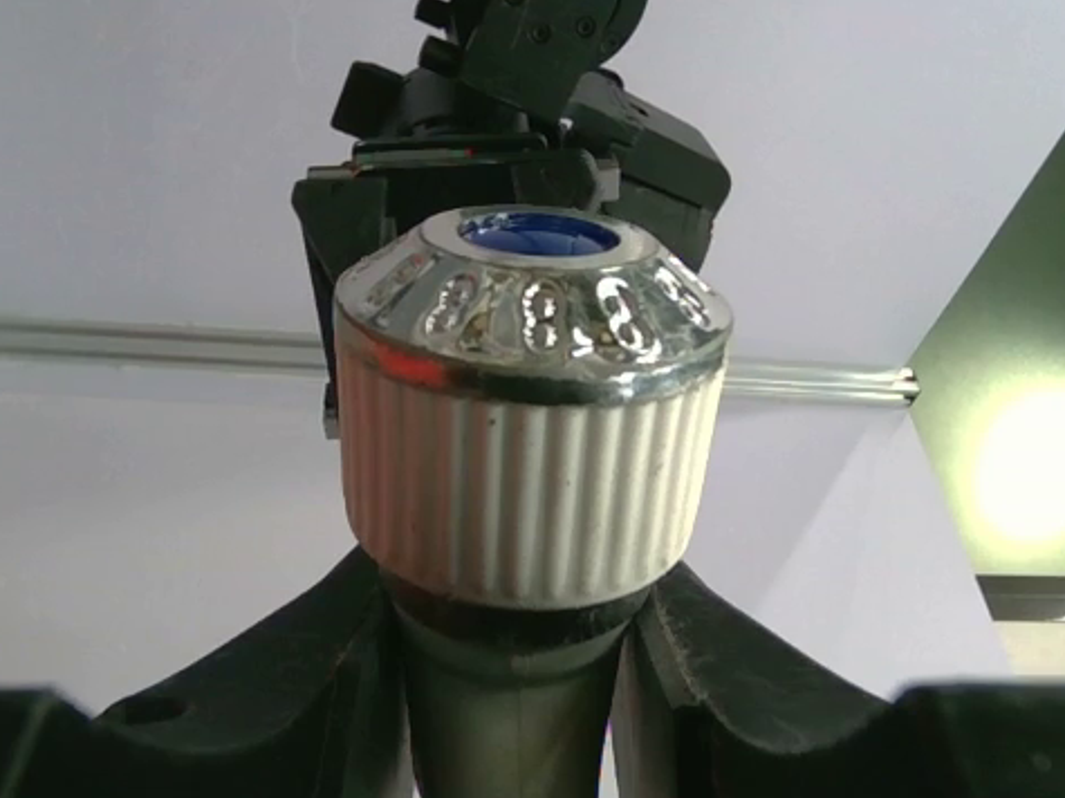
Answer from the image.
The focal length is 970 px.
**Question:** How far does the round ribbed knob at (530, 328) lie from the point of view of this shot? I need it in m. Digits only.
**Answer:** 0.086

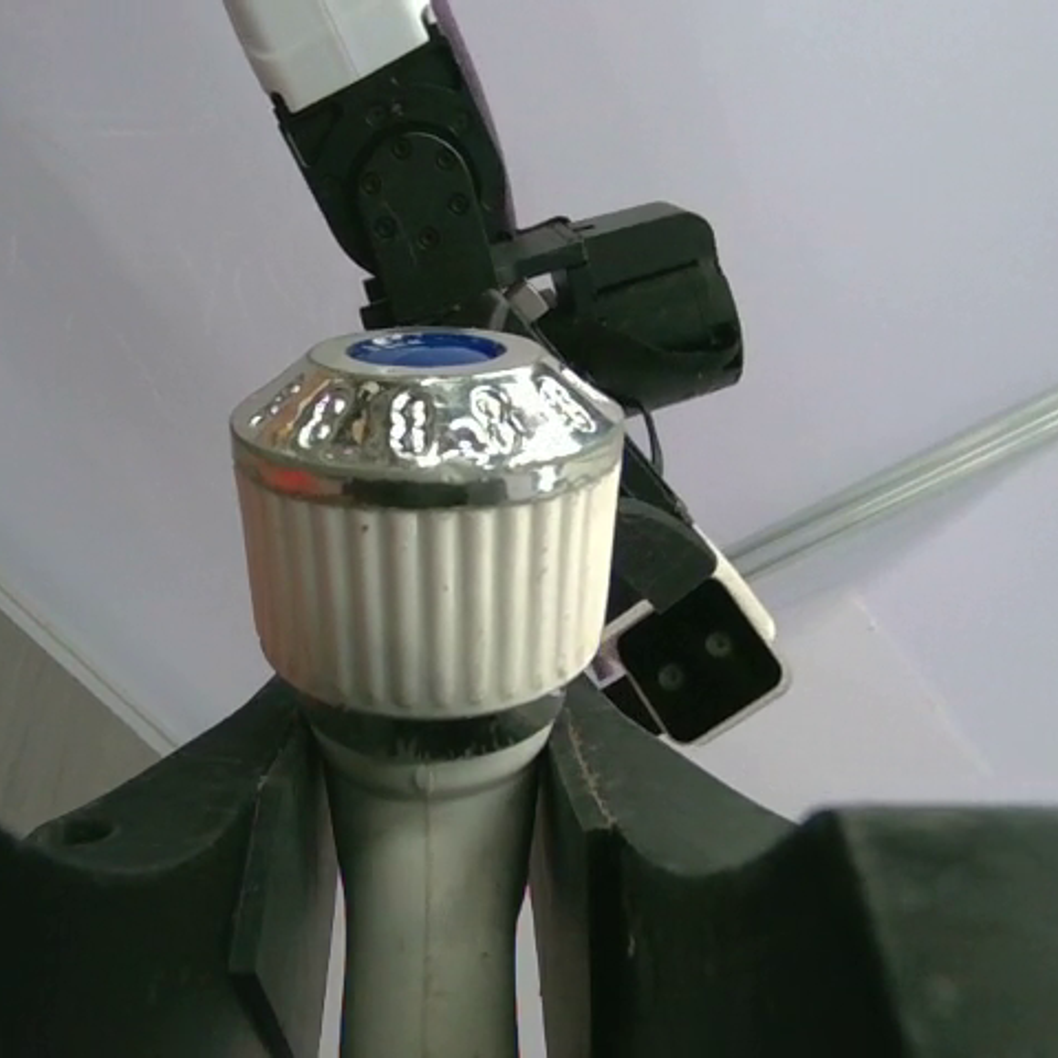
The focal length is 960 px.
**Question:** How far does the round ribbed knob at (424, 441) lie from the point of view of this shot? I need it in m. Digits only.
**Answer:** 0.086

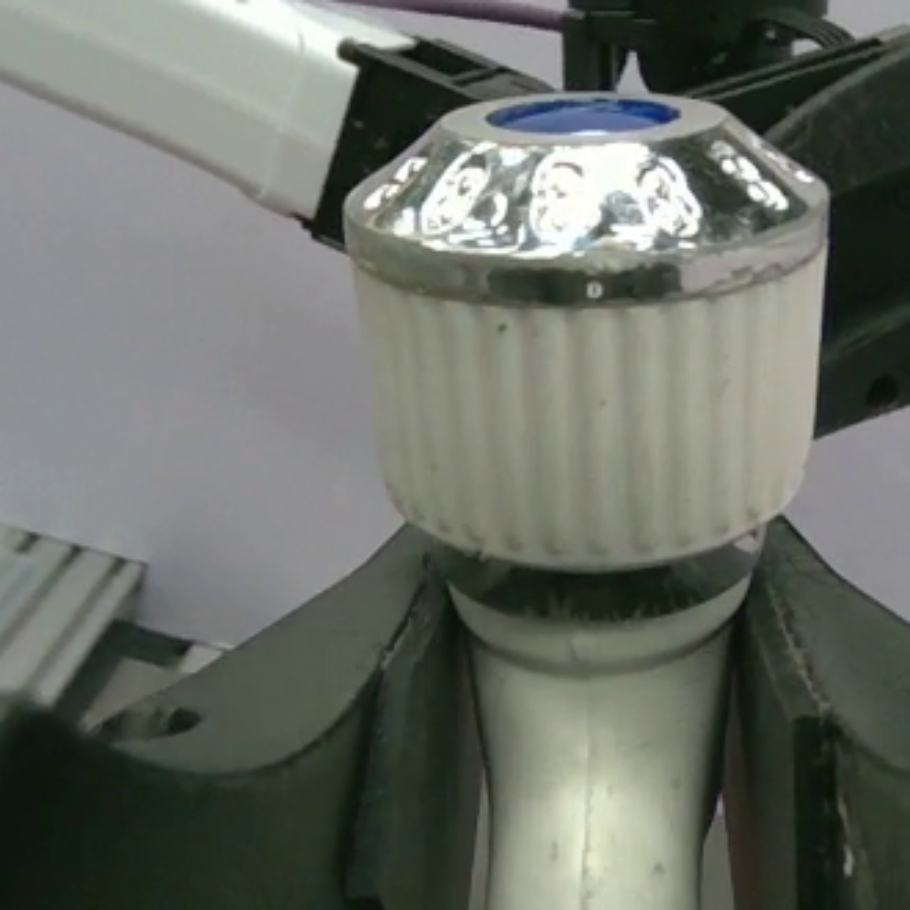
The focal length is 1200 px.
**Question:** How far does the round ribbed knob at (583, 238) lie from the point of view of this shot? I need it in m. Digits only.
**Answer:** 0.092

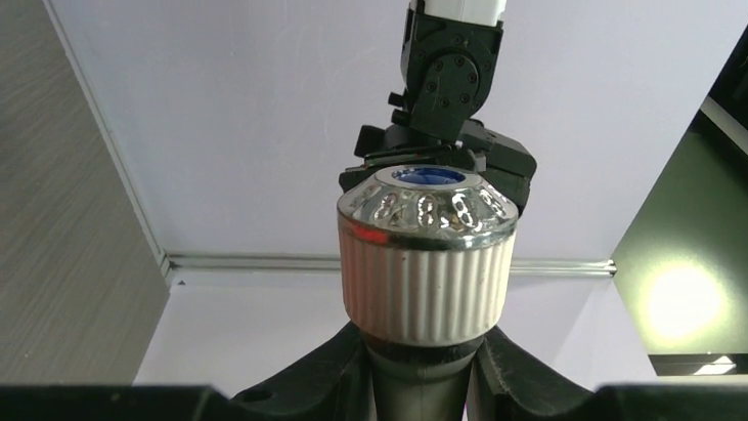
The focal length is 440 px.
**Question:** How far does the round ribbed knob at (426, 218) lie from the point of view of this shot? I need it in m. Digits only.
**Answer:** 0.090

